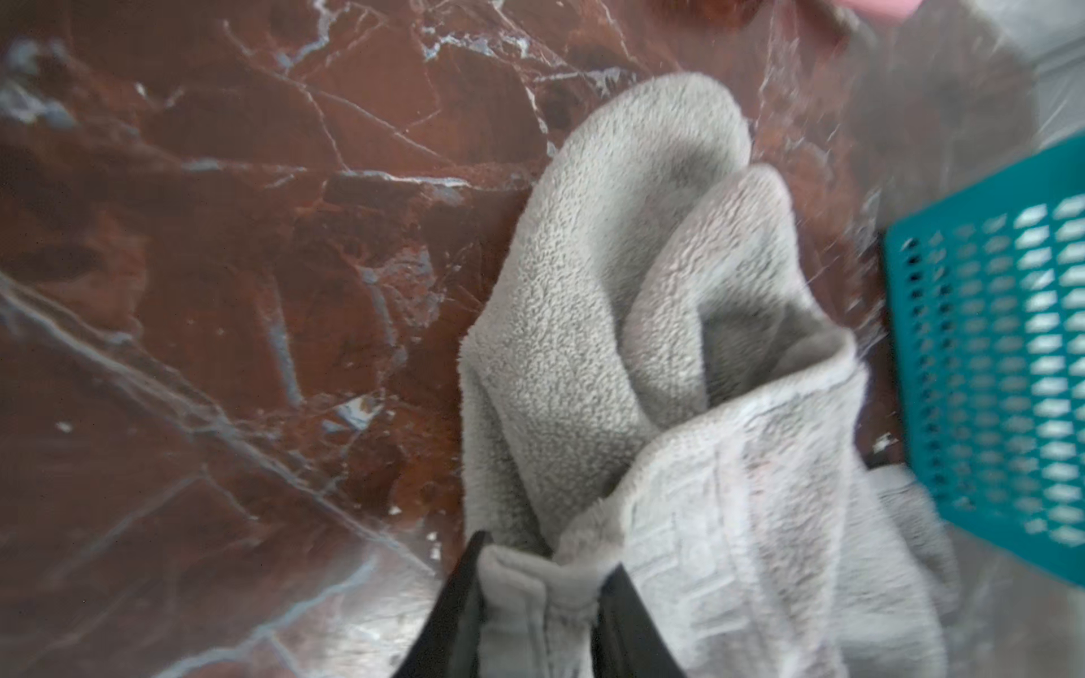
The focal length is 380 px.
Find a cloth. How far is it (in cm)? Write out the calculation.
Location: (664, 377)
Edge pixels: (462, 387), (865, 373)
Size in pixels = √((865 − 462)² + (387 − 373)²) = 403 px
Actual size ≈ 12.2 cm
Distance from the camera = focal length × actual size ÷ size in pixels = 380 × 12.2 ÷ 403 = 11.5 cm
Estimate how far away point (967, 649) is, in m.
0.304
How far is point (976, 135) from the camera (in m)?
0.370
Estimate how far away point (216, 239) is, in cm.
10.9
